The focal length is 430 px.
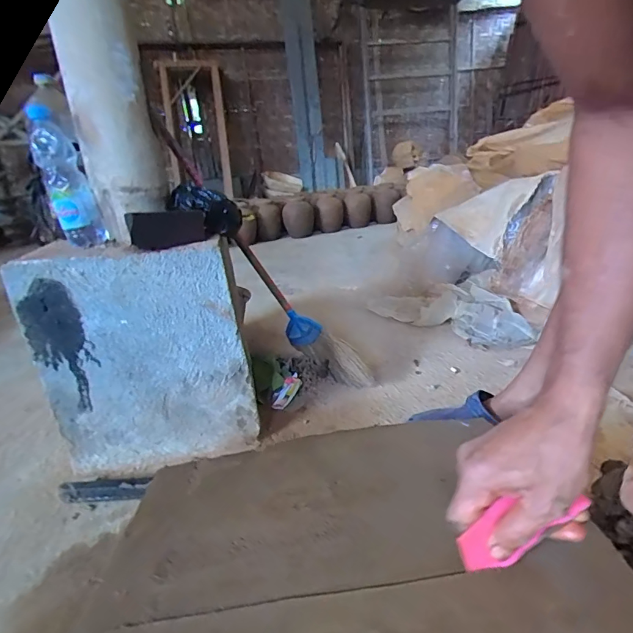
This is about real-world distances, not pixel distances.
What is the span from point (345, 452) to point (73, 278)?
0.54 m

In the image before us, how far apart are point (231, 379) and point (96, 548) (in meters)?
0.33

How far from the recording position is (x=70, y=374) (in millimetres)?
758

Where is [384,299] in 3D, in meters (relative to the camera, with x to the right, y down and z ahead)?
(0.239, -0.059, 1.494)

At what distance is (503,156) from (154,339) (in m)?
1.30

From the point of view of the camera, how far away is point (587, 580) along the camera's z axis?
0.33m

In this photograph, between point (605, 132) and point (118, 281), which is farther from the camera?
point (118, 281)

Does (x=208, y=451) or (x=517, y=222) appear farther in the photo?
(x=517, y=222)

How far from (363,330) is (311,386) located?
1.120 feet

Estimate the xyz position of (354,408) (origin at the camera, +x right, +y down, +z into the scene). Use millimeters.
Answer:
(82, 200, 924)

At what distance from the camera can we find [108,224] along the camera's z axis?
2.518ft

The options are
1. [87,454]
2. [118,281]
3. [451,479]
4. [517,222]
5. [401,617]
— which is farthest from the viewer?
[517,222]

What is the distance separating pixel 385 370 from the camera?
1.04m

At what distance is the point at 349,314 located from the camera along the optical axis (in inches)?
53.87

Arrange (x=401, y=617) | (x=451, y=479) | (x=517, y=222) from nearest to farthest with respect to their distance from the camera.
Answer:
(x=401, y=617), (x=451, y=479), (x=517, y=222)

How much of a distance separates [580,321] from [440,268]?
3.908 ft

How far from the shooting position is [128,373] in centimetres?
76.7

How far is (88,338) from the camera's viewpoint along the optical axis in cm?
73.9

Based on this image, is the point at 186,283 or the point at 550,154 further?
the point at 550,154

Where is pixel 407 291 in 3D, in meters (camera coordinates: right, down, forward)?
(0.331, -0.092, 1.544)

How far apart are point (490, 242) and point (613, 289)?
1.05 meters

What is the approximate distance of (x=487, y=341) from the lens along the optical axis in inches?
44.57

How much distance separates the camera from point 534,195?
1196 millimetres
